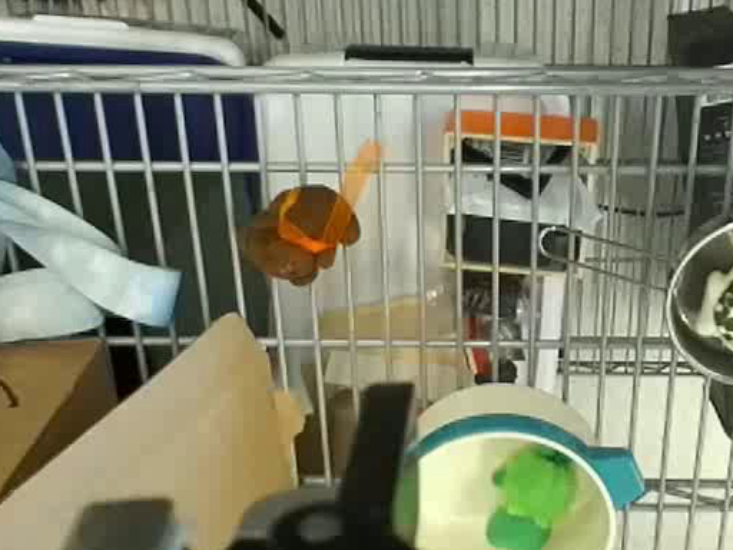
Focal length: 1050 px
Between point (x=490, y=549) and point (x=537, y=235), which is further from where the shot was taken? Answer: Point (x=537, y=235)
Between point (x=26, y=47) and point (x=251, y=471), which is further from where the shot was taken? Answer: Point (x=26, y=47)
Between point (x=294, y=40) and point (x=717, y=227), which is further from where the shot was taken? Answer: Point (x=294, y=40)
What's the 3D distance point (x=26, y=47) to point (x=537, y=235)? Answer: 0.482 m
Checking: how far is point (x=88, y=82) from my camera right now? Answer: 0.551 m
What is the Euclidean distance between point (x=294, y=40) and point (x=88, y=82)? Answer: 0.725 m
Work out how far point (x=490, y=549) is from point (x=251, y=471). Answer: 0.146 m
